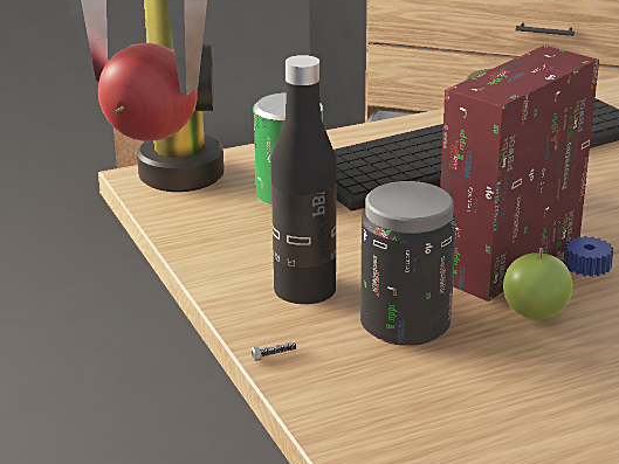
From the camera, how far is the bolt at <272, 350>? Use a full sentence.
=> The distance between the lens and the bolt at <272, 350> is 106.5 cm.
Depth to the gear at <587, 256>, please. Use a full sentence.
=> The gear at <587, 256> is at a depth of 118.4 cm.
How far do you reckon the jar at <407, 262> is from the gear at <587, 256>? Use a full sentence.
=> distance from the jar at <407, 262> to the gear at <587, 256> is roughly 23.9 cm
Camera-to-spot at <430, 98> range? Use a full sentence.
=> From where the picture was taken, the spot at <430, 98> is about 275.8 cm away.
Kindly provide the distance between the bolt at <272, 350> and the bottle at <303, 192>. Use a full sentence.
=> In the real scene, the bolt at <272, 350> and the bottle at <303, 192> are separated by 14.5 cm, point to point.
Give the depth of the bottle at <303, 192> relative to the camera. Use a full sentence.
=> The range from the camera to the bottle at <303, 192> is 109.4 cm.
